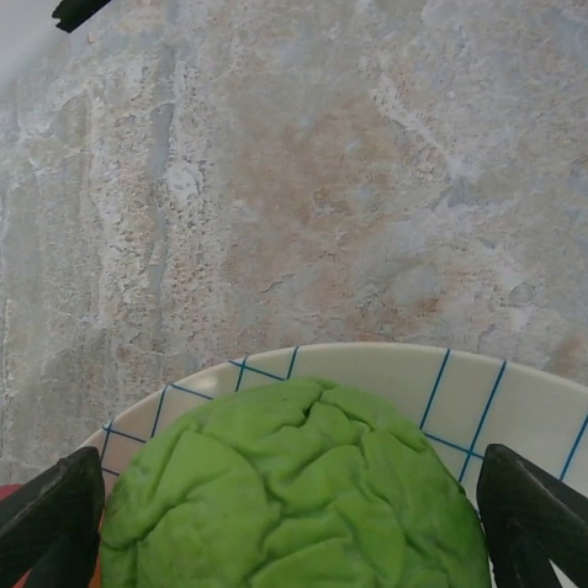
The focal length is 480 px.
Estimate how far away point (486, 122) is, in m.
0.136
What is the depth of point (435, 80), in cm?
14.3
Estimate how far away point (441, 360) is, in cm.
11.4
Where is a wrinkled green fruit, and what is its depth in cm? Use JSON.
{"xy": [292, 486], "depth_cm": 6.8}
